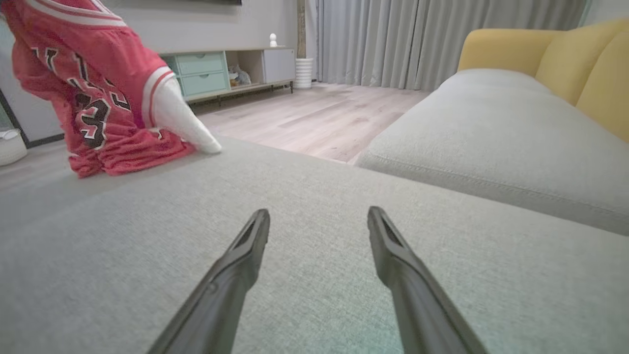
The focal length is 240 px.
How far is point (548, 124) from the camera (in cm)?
57.0
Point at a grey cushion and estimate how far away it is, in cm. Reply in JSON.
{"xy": [315, 187], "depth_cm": 27.7}
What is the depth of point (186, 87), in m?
1.897
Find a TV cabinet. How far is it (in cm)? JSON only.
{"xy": [221, 69], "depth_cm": 210.6}
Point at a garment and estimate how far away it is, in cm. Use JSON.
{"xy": [98, 98], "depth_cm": 28.9}
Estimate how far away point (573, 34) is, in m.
1.282
